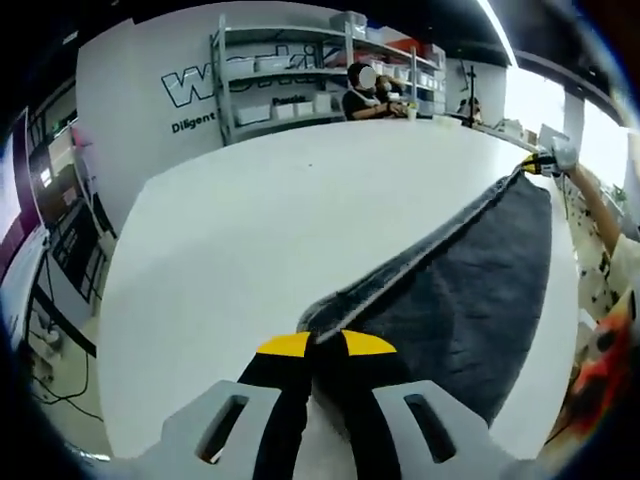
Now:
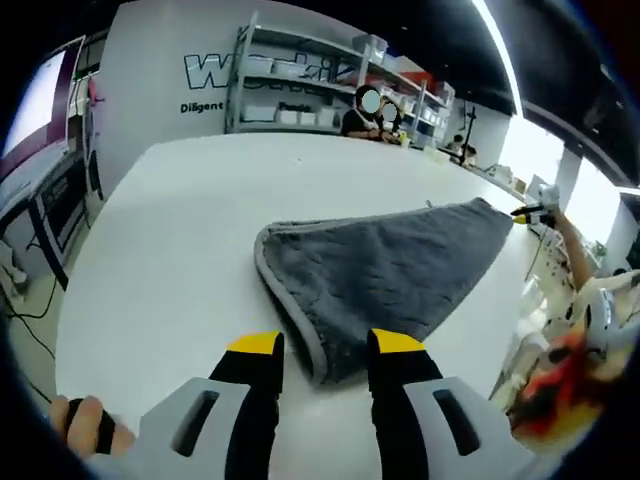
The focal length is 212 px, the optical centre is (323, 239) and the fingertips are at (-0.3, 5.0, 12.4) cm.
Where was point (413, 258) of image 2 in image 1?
[484, 297]
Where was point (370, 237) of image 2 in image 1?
[436, 284]
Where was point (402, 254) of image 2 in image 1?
[472, 296]
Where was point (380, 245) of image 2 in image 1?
[448, 293]
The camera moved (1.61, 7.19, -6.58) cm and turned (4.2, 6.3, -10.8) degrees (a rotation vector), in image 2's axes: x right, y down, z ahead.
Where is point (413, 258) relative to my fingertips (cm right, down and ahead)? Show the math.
Same point in image 1: (484, 297)
Lens distortion: too large to triangulate
Estimated depth ~ 22.8 cm
Right of the camera ~ 10.3 cm
Down from the camera ~ 2.1 cm
Offset = (right, down, depth) - fingertips = (10.3, 2.1, 22.8) - (-0.3, 5.0, 12.4) = (10.6, -2.9, 10.4) cm
Between the fingers? no
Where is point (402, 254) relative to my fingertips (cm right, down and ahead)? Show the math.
Same point in image 1: (472, 296)
Lens distortion: too large to triangulate
Estimated depth ~ 23.0 cm
Right of the camera ~ 9.0 cm
Down from the camera ~ 1.7 cm
Offset = (right, down, depth) - fingertips = (9.0, 1.7, 23.0) - (-0.3, 5.0, 12.4) = (9.3, -3.3, 10.6) cm
Between the fingers? no
